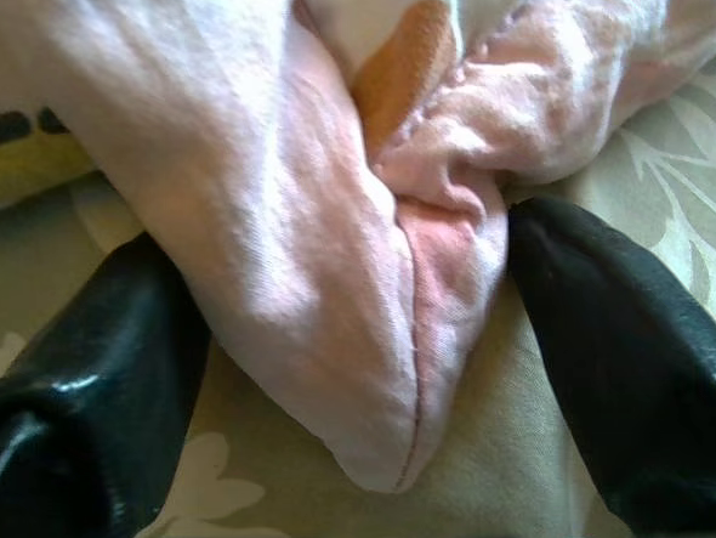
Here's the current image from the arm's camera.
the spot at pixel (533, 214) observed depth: 3 inches.
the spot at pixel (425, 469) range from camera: 4 inches.
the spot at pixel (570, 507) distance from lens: 4 inches.
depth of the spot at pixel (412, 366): 3 inches.
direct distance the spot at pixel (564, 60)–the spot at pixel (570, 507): 3 inches.
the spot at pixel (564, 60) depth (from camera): 3 inches.
